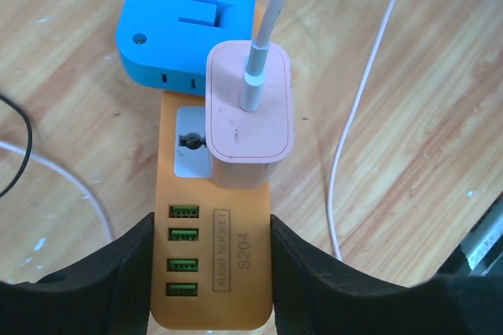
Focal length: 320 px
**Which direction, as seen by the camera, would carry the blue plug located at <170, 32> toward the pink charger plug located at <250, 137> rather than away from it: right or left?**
right

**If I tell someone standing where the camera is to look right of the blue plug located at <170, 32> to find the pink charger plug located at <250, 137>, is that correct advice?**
yes

